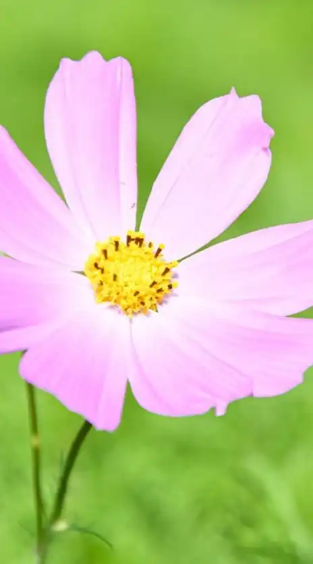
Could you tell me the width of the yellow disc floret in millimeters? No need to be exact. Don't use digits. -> Fifteen millimetres
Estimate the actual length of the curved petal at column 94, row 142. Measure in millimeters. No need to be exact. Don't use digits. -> Thirty millimetres
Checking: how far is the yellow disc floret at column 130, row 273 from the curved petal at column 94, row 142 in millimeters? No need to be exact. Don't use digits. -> Twenty-two millimetres
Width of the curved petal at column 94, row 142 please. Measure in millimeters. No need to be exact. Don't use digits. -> Fourteen millimetres
